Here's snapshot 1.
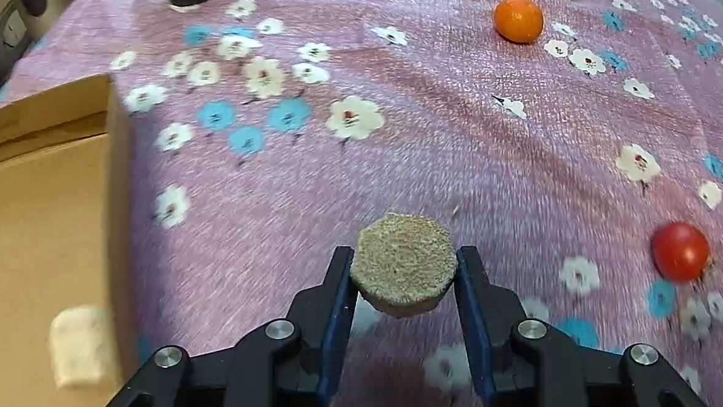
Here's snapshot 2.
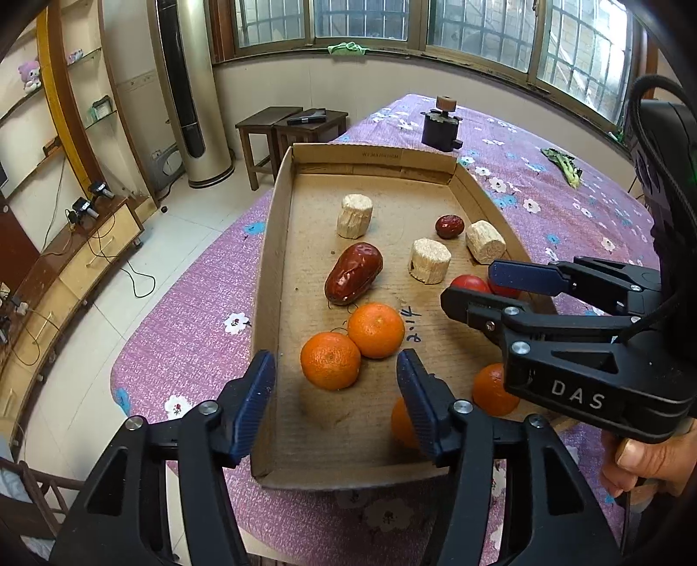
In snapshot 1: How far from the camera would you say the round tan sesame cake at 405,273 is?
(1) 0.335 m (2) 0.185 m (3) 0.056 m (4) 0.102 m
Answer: 4
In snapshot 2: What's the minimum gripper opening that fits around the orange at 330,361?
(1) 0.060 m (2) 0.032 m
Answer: 2
